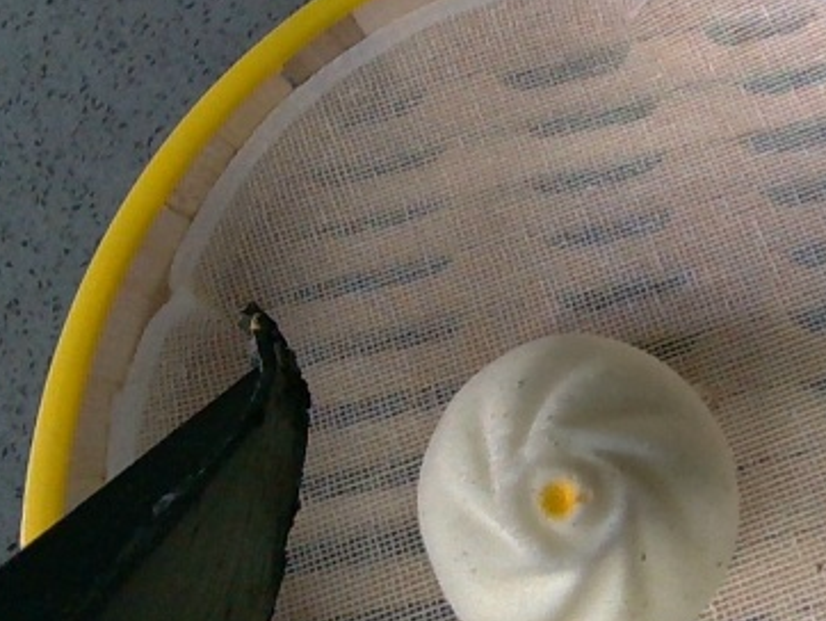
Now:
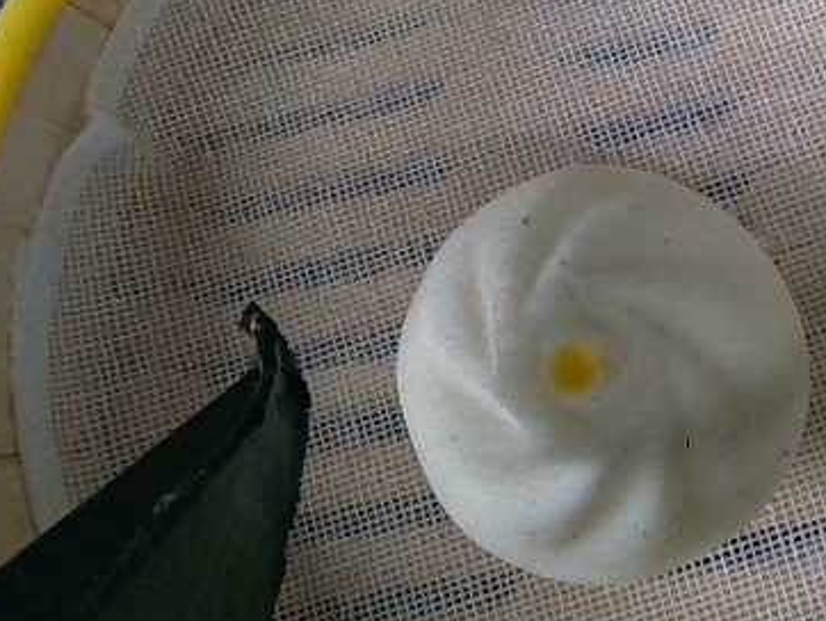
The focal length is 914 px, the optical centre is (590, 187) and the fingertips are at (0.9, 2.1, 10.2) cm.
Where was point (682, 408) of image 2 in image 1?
[639, 530]
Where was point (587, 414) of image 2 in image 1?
[567, 536]
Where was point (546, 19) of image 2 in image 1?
[535, 207]
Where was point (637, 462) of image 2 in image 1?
[605, 573]
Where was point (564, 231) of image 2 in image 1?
[550, 392]
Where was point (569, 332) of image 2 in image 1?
[554, 471]
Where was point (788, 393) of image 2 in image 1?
[722, 517]
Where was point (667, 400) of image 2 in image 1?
[628, 524]
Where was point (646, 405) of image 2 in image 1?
[612, 528]
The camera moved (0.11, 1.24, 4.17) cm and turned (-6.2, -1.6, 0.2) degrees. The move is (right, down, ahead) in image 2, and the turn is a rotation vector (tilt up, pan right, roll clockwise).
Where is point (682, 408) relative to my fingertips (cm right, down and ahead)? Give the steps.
In image 1: (639, 530)
Lens distortion: small
With the camera's turn undone = (639, 530) rotated by (6.2, 1.6, -0.2) degrees = (664, 421)
Parallax in x = 664 - 682 = -18 px
Pixels from centre = 664 - 590 = 74 px
Depth = (focal length · move right - pixels from centre · move ahead) / parallax = (914 · 0.11 - 74 · 4.17) / (-18) = (100.54 - 308.58) / (-18) = -208.04 / (-18) = 11.6 cm
Right of the camera = (x - centre x) · depth / focal length = (682 - 590) · 11.6 / 914 = 1.2 cm
Down from the camera = (y - centre y) · depth / focal length = (408 - 187) · 11.6 / 914 = 2.8 cm
From the fingertips = (right, down, depth) - fingertips = (1.2, 2.8, 11.6) - (0.9, 2.1, 10.2) = (0.3, 0.7, 1.4) cm
If I closed now, would that point be between the fingertips? maybe
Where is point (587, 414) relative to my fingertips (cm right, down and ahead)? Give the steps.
In image 1: (567, 536)
Lens distortion: small
With the camera's turn undone = (567, 536) rotated by (6.2, 1.6, -0.2) degrees = (594, 427)
Parallax in y = 427 - 414 = 13 px
Pixels from centre = 427 - 187 = 240 px
Depth = (focal length · move down - pixels from centre · move ahead) / parallax = (914 · 1.24 - 240 · 4.17) / 13 = (1133.36 - 1000.8) / 13 = 132.56 / 13 = 10.2 cm
Right of the camera = (x - centre x) · depth / focal length = (587 - 590) · 10.2 / 914 = 0.0 cm
Down from the camera = (y - centre y) · depth / focal length = (414 - 187) · 10.2 / 914 = 2.5 cm
From the fingertips = (right, down, depth) - fingertips = (0.0, 2.5, 10.2) - (0.9, 2.1, 10.2) = (-0.9, 0.4, 0.0) cm
If I closed now, would that point be between the fingertips? yes
